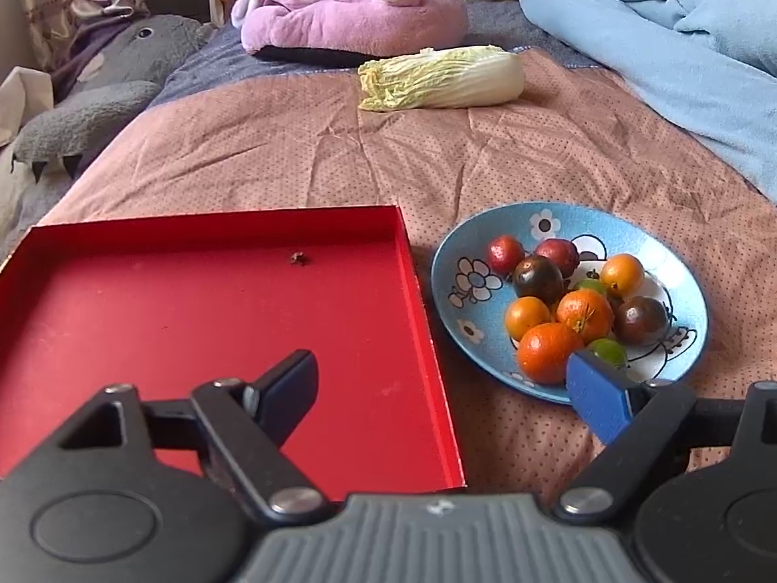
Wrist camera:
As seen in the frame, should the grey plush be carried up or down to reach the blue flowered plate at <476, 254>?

down

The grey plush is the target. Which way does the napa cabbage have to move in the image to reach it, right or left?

left

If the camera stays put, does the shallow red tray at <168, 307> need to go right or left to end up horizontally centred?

right

